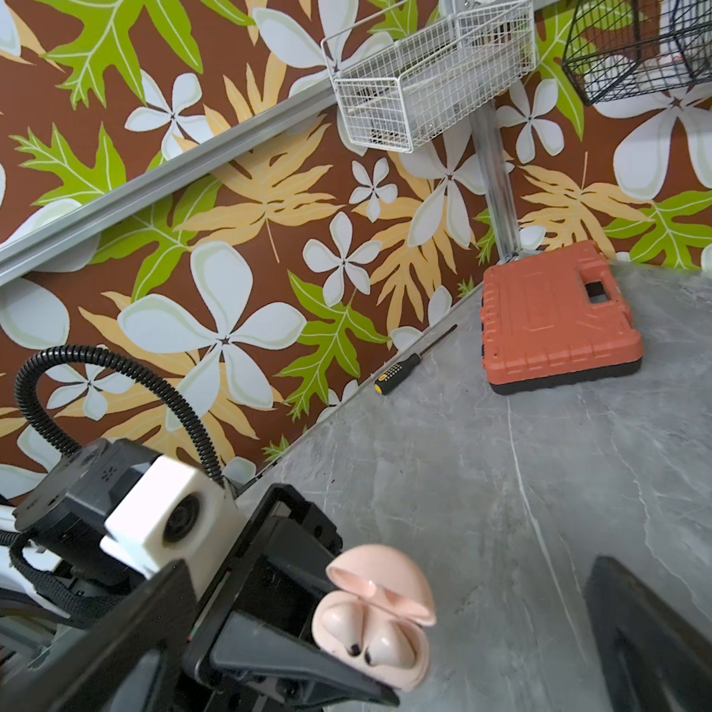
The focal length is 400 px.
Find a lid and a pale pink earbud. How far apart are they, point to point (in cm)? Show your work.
Lid: pixel (371, 572), depth ≈ 16.1 cm
Pale pink earbud: pixel (387, 646), depth ≈ 15.0 cm
Difference in the image plane ≈ 2.1 cm
Depth difference = 16.1 - 15.0 = 1.1 cm
Distance = sqrt(difference in the image plane^2 + depth difference^2) = sqrt(2.1^2 + 1.1^2) = 2.4 cm
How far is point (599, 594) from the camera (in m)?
0.091
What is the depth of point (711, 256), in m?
0.601
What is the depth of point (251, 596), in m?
0.193
